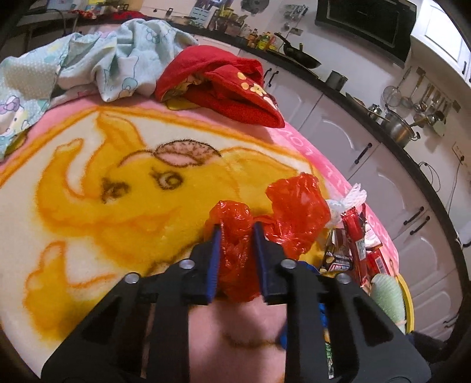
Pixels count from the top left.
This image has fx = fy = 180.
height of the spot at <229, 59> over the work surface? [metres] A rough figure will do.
0.10
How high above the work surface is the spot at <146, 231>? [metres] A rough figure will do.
0.00
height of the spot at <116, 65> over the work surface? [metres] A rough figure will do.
0.06
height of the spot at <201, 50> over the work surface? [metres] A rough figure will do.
0.10
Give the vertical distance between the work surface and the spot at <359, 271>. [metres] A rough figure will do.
0.02
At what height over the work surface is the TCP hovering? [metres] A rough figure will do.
0.02
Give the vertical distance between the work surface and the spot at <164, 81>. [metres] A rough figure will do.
0.04
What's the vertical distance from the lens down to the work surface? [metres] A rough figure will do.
0.13
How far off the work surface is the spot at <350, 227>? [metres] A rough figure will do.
0.04
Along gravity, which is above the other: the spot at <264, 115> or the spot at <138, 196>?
spot at <264, 115>
